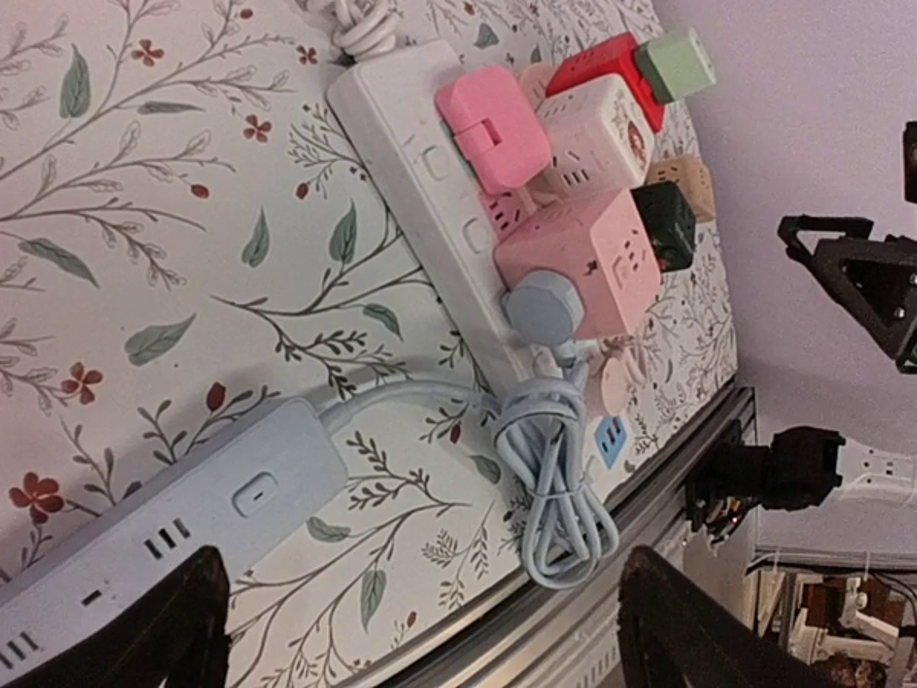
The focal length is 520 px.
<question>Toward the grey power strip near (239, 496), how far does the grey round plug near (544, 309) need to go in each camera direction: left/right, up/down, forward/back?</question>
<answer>Left: 122 millimeters / down: 66 millimeters / back: 72 millimeters</answer>
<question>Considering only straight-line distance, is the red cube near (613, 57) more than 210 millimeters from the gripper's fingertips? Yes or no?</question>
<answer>Yes</answer>
